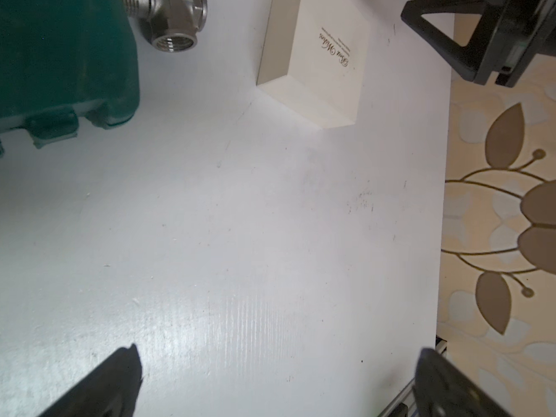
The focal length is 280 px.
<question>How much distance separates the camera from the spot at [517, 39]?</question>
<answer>18.5 centimetres</answer>
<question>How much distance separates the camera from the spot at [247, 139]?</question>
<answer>22.1 centimetres</answer>
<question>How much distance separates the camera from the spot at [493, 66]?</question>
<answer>21.4 centimetres</answer>
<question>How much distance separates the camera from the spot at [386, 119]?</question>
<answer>36.6 centimetres</answer>
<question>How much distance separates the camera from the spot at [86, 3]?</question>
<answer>10.1 centimetres</answer>
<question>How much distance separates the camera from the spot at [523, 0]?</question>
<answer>17.7 centimetres</answer>
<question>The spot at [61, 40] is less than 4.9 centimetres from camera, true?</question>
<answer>nope</answer>
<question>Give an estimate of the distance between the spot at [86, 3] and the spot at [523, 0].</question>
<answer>24.5 centimetres</answer>
